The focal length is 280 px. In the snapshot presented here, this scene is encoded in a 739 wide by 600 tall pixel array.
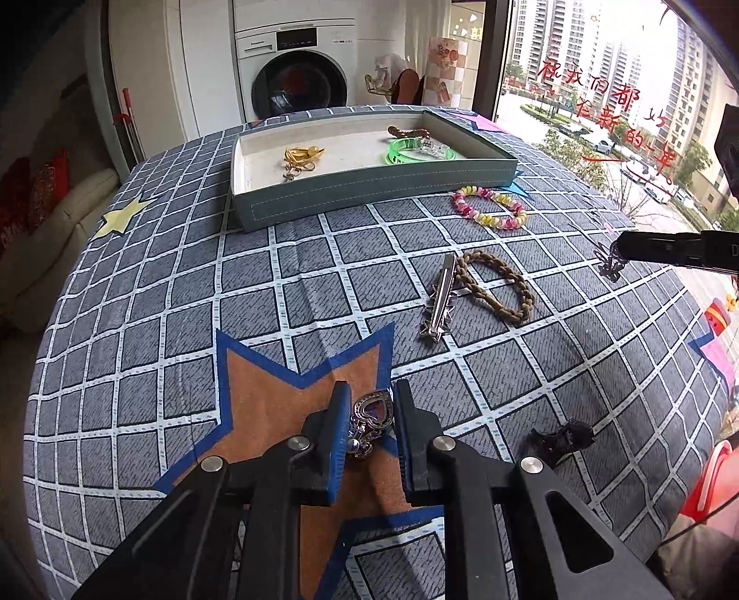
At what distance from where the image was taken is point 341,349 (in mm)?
151

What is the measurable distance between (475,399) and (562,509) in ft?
0.291

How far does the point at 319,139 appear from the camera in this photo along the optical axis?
13.66 inches

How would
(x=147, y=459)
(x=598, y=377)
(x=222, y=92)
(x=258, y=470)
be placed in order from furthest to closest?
(x=222, y=92), (x=598, y=377), (x=147, y=459), (x=258, y=470)

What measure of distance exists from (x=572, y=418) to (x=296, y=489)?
150mm

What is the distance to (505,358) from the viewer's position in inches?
5.86

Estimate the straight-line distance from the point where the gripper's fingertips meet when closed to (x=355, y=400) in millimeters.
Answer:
11

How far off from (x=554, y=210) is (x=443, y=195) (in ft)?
0.441

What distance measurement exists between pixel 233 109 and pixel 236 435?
158.1cm

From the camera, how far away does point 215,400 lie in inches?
5.12

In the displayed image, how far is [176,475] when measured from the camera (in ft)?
0.336

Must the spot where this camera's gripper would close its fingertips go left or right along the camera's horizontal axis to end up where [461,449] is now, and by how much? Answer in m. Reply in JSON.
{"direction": "right", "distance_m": 0.026}

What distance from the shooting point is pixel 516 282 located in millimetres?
181

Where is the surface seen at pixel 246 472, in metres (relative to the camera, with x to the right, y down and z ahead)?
(-0.035, 0.044, 0.066)

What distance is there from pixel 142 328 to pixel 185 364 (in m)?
0.056

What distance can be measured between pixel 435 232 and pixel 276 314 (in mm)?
133

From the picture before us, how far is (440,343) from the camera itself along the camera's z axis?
0.155 meters

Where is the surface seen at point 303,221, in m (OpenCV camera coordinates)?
(-0.057, -0.078, 0.222)

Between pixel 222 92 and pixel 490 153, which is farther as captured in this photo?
pixel 222 92

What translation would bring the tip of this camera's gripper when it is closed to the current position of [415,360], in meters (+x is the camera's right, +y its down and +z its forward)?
(0.023, -0.011, 0.018)

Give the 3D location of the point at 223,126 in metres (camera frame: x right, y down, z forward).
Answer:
(-0.782, -0.994, 1.096)

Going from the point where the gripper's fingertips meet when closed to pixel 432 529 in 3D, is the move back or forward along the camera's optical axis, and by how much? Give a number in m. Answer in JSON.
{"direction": "back", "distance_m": 0.032}

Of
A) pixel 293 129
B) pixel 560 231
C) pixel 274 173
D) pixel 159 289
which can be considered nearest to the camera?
pixel 159 289

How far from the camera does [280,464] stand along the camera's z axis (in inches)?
2.64

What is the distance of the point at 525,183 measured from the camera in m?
0.290
